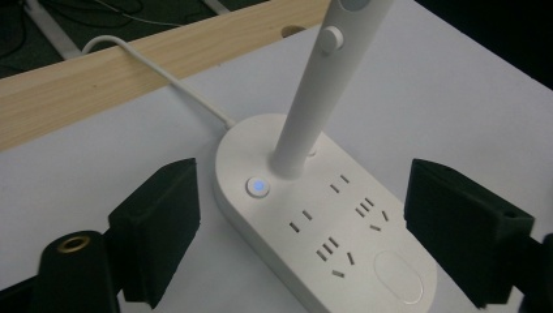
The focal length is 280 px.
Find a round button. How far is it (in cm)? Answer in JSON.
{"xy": [258, 187], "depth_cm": 19.1}
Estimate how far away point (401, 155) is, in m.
0.279
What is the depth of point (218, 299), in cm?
17.8
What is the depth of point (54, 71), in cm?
26.9
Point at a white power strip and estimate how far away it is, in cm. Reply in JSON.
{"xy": [324, 230], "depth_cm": 18.6}
